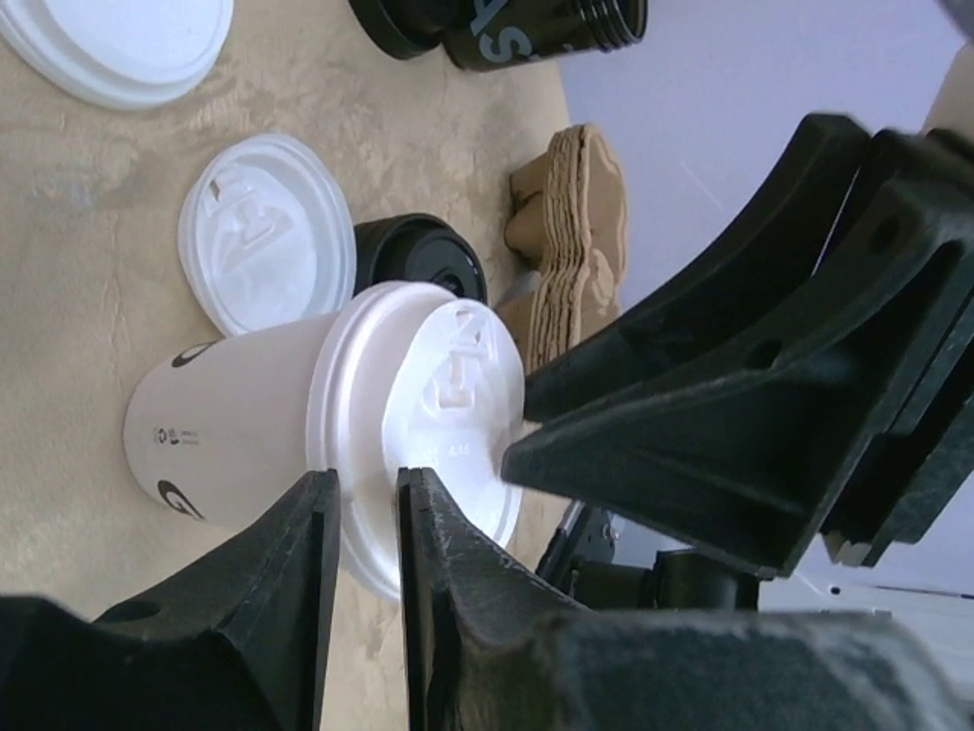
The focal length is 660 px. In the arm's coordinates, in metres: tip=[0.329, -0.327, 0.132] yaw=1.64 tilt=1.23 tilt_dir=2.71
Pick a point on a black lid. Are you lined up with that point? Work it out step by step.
Black lid: pixel (411, 250)
Where the gripper would land if it went straight down: (90, 475)
Gap right in the picture ~ 0.125 m
Gap up in the picture ~ 0.105 m
Picture right, in the arm's axes = (cos(yaw), sin(yaw)) = (cos(1.64), sin(1.64)) = (-0.069, 0.998)
Picture up, in the arm's axes = (-sin(yaw), cos(yaw)) = (-0.998, -0.069)
Move = gap right * picture right + gap up * picture up = 0.125 * (-0.069, 0.998) + 0.105 * (-0.998, -0.069) = (-0.113, 0.118) m
Target = tip + move = (0.329, -0.327) + (-0.113, 0.118) = (0.216, -0.209) m
Distance to move = sqrt((-0.113)**2 + 0.118**2) = 0.163 m
Lined up (within 0.02 m)? 0.163 >= 0.02, so no
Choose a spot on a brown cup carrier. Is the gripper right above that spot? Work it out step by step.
Brown cup carrier: pixel (568, 227)
Where the gripper would land if it went straight down: (90, 475)
Gap right in the picture ~ 0.278 m
Gap up in the picture ~ 0.159 m
Picture right, in the arm's axes = (cos(yaw), sin(yaw)) = (cos(1.64), sin(1.64)) = (-0.069, 0.998)
Picture up, in the arm's axes = (-sin(yaw), cos(yaw)) = (-0.998, -0.069)
Move = gap right * picture right + gap up * picture up = 0.278 * (-0.069, 0.998) + 0.159 * (-0.998, -0.069) = (-0.178, 0.266) m
Target = tip + move = (0.329, -0.327) + (-0.178, 0.266) = (0.151, -0.061) m
Distance to move = sqrt((-0.178)**2 + 0.266**2) = 0.320 m
Lined up (within 0.02 m)? 0.320 >= 0.02, so no
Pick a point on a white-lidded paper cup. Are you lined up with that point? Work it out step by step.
White-lidded paper cup: pixel (361, 392)
Where the gripper would land if it went straight down: (90, 475)
Gap right in the picture ~ 0.006 m
Gap up in the picture ~ 0.022 m
Picture right, in the arm's axes = (cos(yaw), sin(yaw)) = (cos(1.64), sin(1.64)) = (-0.069, 0.998)
Picture up, in the arm's axes = (-sin(yaw), cos(yaw)) = (-0.998, -0.069)
Move = gap right * picture right + gap up * picture up = 0.006 * (-0.069, 0.998) + 0.022 * (-0.998, -0.069) = (-0.022, 0.004) m
Target = tip + move = (0.329, -0.327) + (-0.022, 0.004) = (0.307, -0.323) m
Distance to move = sqrt((-0.022)**2 + 0.004**2) = 0.022 m
Lined up (within 0.02 m)? 0.022 >= 0.02, so no
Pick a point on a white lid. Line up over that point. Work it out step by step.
White lid: pixel (264, 236)
Where the gripper would land if it went straight down: (90, 475)
Gap right in the picture ~ 0.062 m
Gap up in the picture ~ 0.099 m
Picture right, in the arm's axes = (cos(yaw), sin(yaw)) = (cos(1.64), sin(1.64)) = (-0.069, 0.998)
Picture up, in the arm's axes = (-sin(yaw), cos(yaw)) = (-0.998, -0.069)
Move = gap right * picture right + gap up * picture up = 0.062 * (-0.069, 0.998) + 0.099 * (-0.998, -0.069) = (-0.103, 0.055) m
Target = tip + move = (0.329, -0.327) + (-0.103, 0.055) = (0.226, -0.272) m
Distance to move = sqrt((-0.103)**2 + 0.055**2) = 0.117 m
Already lined up (within 0.02 m)? 0.117 >= 0.02, so no
